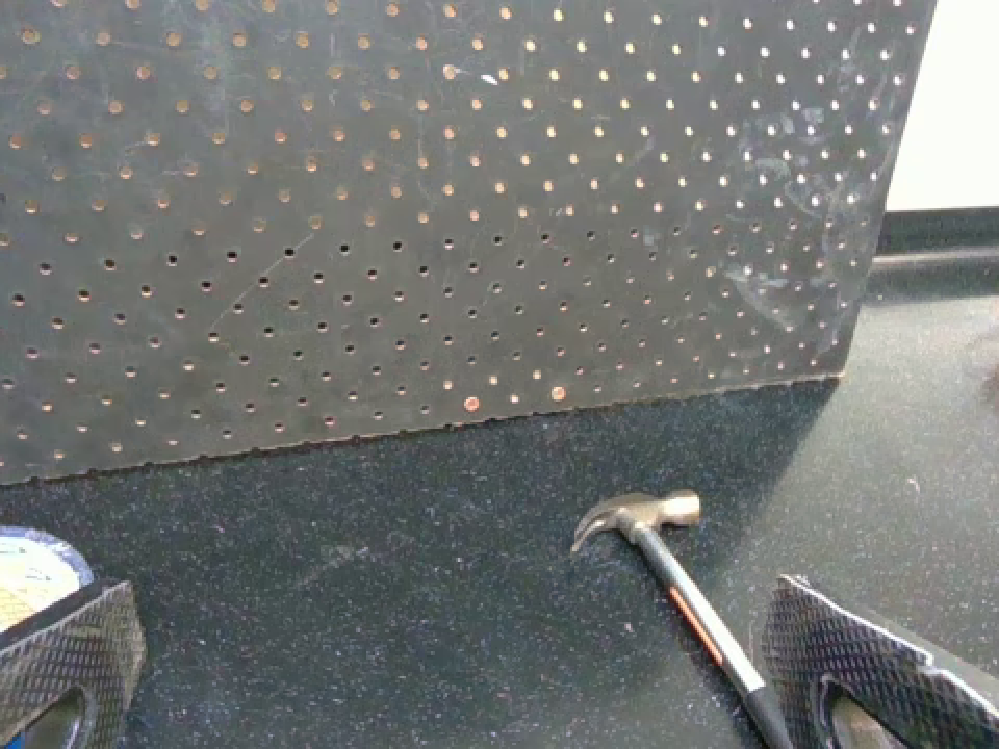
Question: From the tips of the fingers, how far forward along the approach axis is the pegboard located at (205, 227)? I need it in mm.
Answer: ~218 millimetres

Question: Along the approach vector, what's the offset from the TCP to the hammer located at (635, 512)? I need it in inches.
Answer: ~6.8 inches

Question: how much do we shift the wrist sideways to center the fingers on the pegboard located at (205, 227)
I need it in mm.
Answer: left 113 millimetres

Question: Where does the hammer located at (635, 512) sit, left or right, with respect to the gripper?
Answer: right

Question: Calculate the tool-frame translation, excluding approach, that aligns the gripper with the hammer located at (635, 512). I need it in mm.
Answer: right 79 millimetres; down 126 millimetres

